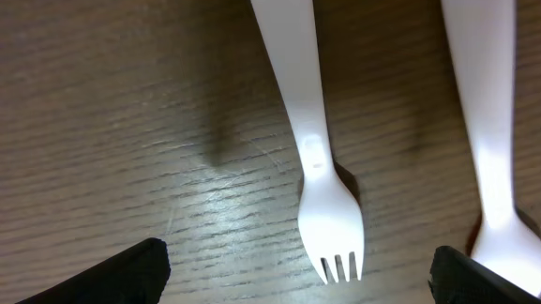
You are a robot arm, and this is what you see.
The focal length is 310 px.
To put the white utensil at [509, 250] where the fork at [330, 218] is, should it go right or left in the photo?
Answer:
left
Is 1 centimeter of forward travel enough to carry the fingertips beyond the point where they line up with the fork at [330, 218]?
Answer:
nope
